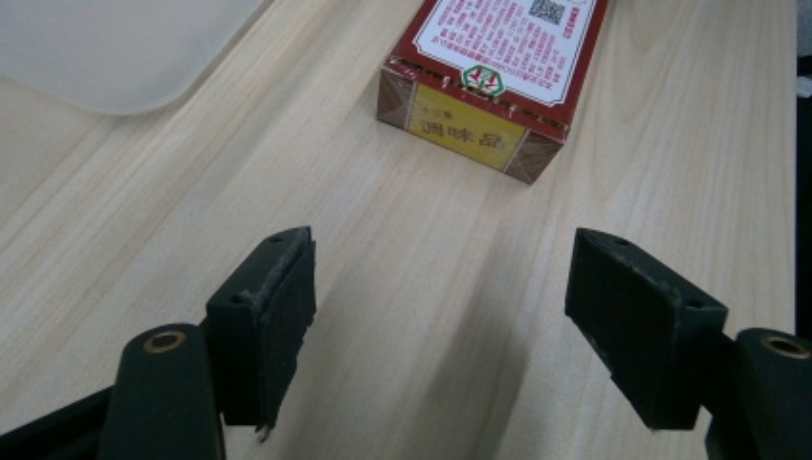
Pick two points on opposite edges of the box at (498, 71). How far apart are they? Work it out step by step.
True span ≈ 5.8 cm
Edges: (399, 41), (577, 95)
Apparent span = sqrt((577 - 399)^2 + (95 - 41)^2) = 186 px
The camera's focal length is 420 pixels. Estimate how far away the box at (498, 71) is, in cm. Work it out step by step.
Depth = focal length * true span / apparent span = 420 * 5.8 / 186 = 13.1 cm
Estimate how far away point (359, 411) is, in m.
0.11
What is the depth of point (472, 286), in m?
0.13
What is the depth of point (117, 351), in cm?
10.6
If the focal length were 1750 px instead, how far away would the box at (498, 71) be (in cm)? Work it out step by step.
Depth = focal length * true span / apparent span = 1750 * 5.8 / 186 = 54.6 cm
